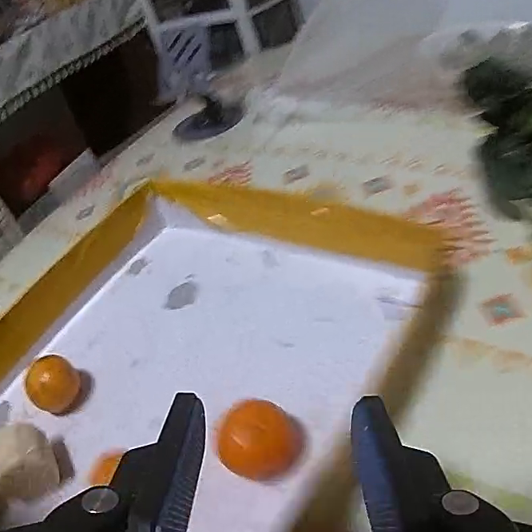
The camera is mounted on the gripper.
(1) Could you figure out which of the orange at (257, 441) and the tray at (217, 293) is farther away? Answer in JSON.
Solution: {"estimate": "tray"}
